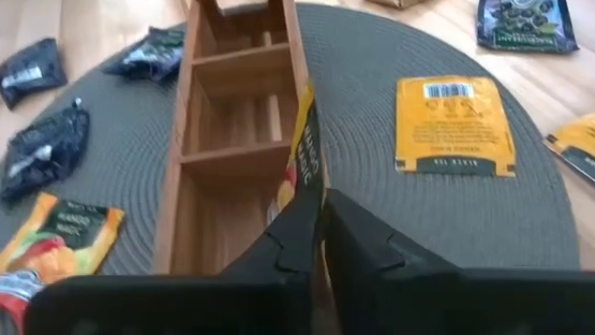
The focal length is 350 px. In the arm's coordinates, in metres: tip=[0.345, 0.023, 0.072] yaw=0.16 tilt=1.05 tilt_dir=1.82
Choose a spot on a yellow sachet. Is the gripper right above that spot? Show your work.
Yellow sachet: at (454, 135)
Going straight down, the gripper lands at: (334, 285)
Gap right in the image ≈ 0.080 m
Gap up in the image ≈ 0.081 m
Image right, in the arm's axes = (cos(yaw), sin(yaw)) = (cos(0.16), sin(0.16)) = (0.987, 0.159)
Image up, in the arm's axes = (-sin(yaw), cos(yaw)) = (-0.159, 0.987)
Move = gap right · image right + gap up · image up = 0.080 · (0.987, 0.159) + 0.081 · (-0.159, 0.987) = (0.066, 0.093) m
Target = tip + move = (0.345, 0.023) + (0.066, 0.093) = (0.411, 0.116) m
Length of the move = √(0.066² + 0.093²) = 0.114 m
Lined up (within 0.02 m)? 0.114 ≥ 0.02, so no
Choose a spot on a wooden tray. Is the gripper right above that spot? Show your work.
Wooden tray: at (243, 67)
Going straight down, the gripper lands at: (334, 285)
Gap right in the image ≈ -0.044 m
Gap up in the image ≈ 0.123 m
Image right, in the arm's axes = (cos(yaw), sin(yaw)) = (cos(0.16), sin(0.16)) = (0.987, 0.159)
Image up, in the arm's axes = (-sin(yaw), cos(yaw)) = (-0.159, 0.987)
Move = gap right · image right + gap up · image up = -0.044 · (0.987, 0.159) + 0.123 · (-0.159, 0.987) = (-0.063, 0.114) m
Target = tip + move = (0.345, 0.023) + (-0.063, 0.114) = (0.282, 0.137) m
Length of the move = √((-0.063)² + 0.114²) = 0.130 m
Lined up (within 0.02 m)? 0.130 ≥ 0.02, so no
